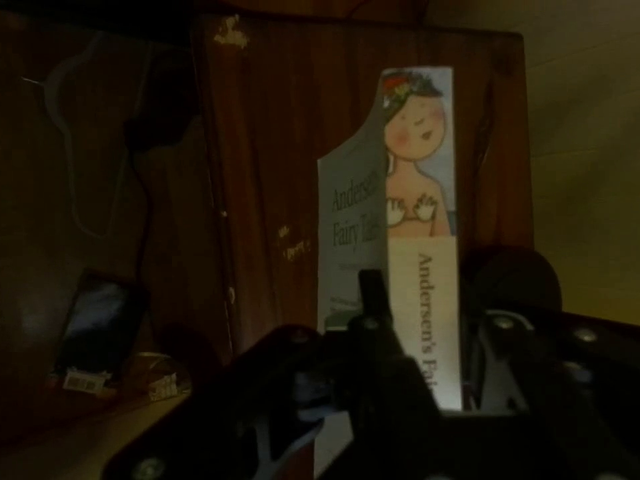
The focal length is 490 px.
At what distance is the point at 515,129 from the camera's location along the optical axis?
537mm

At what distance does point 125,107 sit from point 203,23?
50.9 cm

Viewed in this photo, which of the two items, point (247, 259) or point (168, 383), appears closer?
point (247, 259)

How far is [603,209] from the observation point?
822 millimetres

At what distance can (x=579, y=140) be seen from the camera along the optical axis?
33.01 inches

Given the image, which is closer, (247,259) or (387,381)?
(387,381)

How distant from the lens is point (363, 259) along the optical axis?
0.171 metres

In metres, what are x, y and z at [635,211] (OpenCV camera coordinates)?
(0.504, -0.046, 0.778)

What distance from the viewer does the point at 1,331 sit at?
2.442 feet

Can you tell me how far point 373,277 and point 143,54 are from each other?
811mm

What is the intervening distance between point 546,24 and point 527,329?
2.959ft

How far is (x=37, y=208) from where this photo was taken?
76.5cm

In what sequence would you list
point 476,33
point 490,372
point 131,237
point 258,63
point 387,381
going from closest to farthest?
1. point 387,381
2. point 490,372
3. point 258,63
4. point 476,33
5. point 131,237

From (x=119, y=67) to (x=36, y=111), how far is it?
0.483 ft

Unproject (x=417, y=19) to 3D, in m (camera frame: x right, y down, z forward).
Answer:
(0.221, -0.498, 1.106)

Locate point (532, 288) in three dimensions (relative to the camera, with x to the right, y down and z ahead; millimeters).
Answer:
(225, 51, 515)

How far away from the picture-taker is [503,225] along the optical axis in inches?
21.16

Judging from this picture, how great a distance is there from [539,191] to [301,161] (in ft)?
2.190

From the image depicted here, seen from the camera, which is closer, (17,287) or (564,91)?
(17,287)

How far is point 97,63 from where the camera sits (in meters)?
0.799

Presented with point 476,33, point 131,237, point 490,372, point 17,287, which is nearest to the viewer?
point 490,372

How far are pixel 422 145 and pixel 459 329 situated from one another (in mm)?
55

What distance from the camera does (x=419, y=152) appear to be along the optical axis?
14.6 cm
